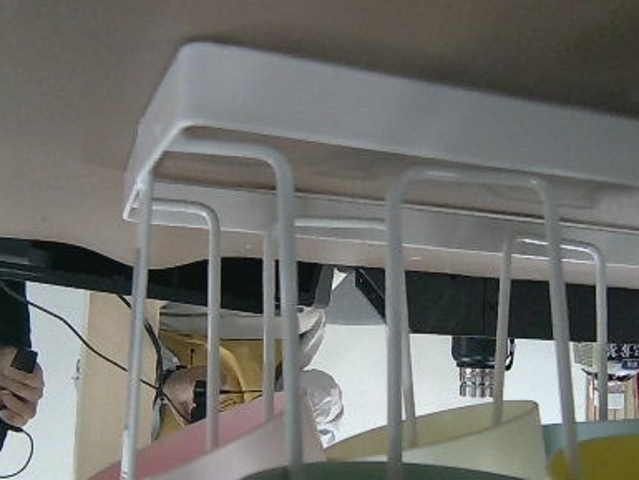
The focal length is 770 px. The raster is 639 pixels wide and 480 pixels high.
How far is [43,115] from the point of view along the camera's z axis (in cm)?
19.0

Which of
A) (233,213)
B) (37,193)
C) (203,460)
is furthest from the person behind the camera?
(37,193)

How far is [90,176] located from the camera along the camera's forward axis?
268 millimetres

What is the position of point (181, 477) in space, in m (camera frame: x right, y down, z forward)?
(-0.035, 0.061, 0.200)

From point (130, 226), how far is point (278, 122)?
0.873 feet

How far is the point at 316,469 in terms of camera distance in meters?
0.164

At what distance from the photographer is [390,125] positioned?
0.143 m

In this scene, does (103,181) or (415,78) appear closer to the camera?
(415,78)

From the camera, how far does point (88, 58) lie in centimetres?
14.9

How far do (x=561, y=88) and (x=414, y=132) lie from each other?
0.030 m

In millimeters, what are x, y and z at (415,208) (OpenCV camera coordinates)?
(36, -12, 289)

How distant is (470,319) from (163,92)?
1.602ft

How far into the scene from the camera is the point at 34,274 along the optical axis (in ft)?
1.664

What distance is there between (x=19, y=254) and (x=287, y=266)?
372mm

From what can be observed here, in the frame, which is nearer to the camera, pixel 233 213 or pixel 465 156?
pixel 465 156

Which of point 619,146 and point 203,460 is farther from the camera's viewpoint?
point 203,460

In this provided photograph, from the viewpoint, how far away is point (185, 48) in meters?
0.137

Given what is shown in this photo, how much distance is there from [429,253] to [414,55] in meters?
0.323

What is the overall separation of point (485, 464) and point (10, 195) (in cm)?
21.0

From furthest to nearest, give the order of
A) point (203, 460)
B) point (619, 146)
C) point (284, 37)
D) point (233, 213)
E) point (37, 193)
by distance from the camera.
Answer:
1. point (37, 193)
2. point (233, 213)
3. point (203, 460)
4. point (619, 146)
5. point (284, 37)

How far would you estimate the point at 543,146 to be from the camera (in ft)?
0.504

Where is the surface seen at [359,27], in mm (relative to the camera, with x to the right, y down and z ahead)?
(6, -34, 125)

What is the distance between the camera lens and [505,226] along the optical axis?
298mm
